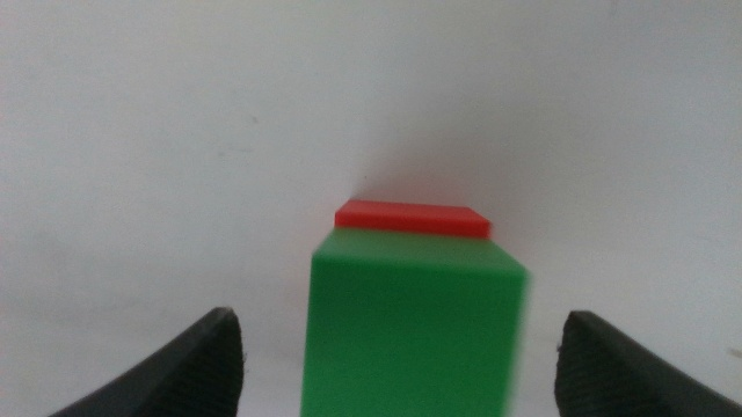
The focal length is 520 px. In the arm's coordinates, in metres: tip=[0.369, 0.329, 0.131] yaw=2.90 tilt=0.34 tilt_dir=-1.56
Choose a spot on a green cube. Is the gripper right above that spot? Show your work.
Green cube: at (412, 330)
Going straight down, the gripper lands at: (404, 316)
Offset right in the picture ≈ 0.002 m
Offset up in the picture ≈ -0.005 m
Picture right, in the arm's axes = (cos(yaw), sin(yaw)) = (cos(2.90), sin(2.90)) = (-0.971, 0.239)
Picture up, in the arm's axes = (-sin(yaw), cos(yaw)) = (-0.239, -0.971)
Move = offset right × picture right + offset up × picture up = 0.002 × (-0.971, 0.239) + (-0.005) × (-0.239, -0.971) = (-0.001, 0.005) m
Goal = tip + move = (0.369, 0.329) + (-0.001, 0.005) = (0.368, 0.334) m
Length of the move = √((-0.001)² + 0.005²) = 0.005 m
Lined up (within 0.02 m)? 0.005 < 0.02, so yes
